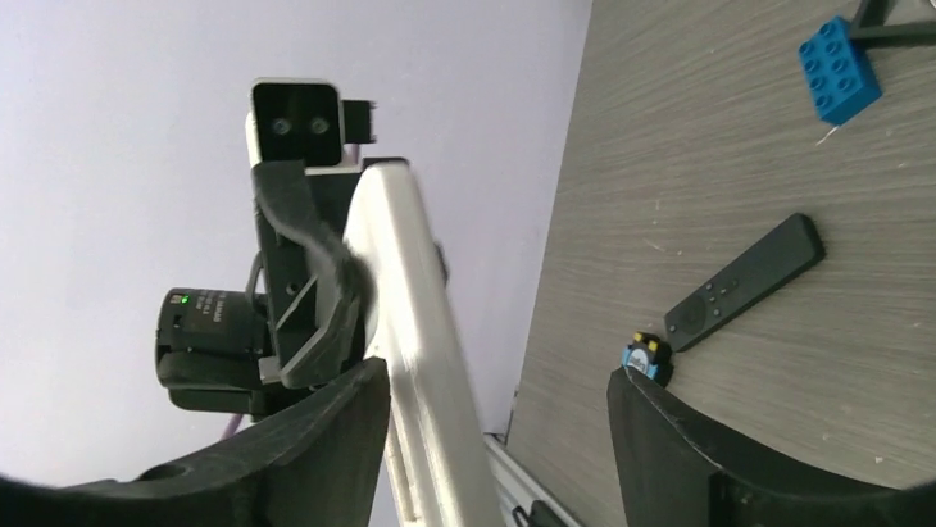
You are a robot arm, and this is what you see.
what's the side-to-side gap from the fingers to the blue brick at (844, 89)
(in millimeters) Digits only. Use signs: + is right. 211
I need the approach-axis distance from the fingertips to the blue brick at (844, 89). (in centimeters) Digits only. 24.3
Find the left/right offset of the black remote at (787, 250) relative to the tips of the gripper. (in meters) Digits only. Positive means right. 0.192
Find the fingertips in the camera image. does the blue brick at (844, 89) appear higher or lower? higher
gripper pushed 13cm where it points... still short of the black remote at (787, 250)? yes
